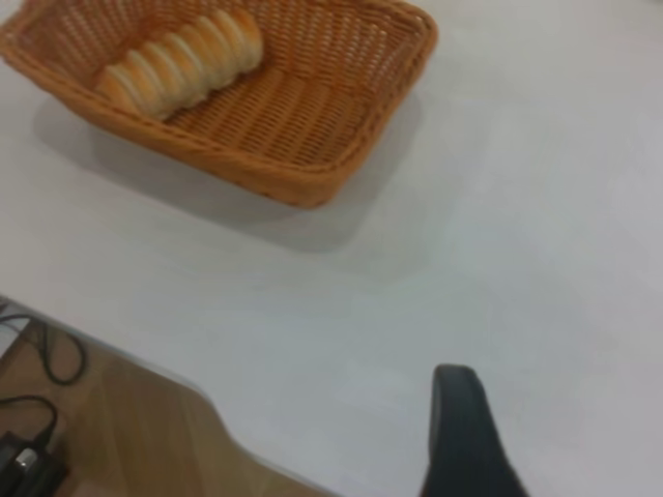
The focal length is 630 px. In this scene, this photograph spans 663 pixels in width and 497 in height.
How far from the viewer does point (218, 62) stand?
1.695ft

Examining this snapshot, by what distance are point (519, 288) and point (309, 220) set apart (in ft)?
0.555

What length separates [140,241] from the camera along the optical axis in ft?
1.580

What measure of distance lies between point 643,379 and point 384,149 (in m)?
0.264

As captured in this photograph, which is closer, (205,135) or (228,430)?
(228,430)

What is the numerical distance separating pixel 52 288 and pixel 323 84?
0.921 feet

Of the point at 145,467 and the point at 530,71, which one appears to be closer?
the point at 530,71

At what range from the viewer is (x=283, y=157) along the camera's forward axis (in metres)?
0.513

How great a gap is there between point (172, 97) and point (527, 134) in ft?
0.994

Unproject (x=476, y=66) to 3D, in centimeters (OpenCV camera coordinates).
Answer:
(14.0, -17.5, 59.2)

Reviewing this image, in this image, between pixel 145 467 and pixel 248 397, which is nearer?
pixel 248 397

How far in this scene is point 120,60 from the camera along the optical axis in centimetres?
50.8

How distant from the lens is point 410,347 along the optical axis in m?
0.449

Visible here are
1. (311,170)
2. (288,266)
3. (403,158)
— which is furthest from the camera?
(403,158)

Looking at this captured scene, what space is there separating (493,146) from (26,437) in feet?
3.430

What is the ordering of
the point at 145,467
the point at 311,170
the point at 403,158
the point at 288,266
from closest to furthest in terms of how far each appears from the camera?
the point at 311,170 < the point at 288,266 < the point at 403,158 < the point at 145,467

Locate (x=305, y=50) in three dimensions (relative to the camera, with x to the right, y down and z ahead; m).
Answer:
(-0.019, -0.178, 0.552)

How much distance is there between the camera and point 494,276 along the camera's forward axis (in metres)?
0.481

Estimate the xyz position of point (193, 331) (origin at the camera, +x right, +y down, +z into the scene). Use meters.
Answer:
(-0.094, 0.056, 0.448)

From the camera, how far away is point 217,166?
1.456 feet

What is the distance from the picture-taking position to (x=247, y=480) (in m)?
1.158

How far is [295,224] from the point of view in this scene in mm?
496

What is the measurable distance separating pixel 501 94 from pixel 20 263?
42.7 centimetres
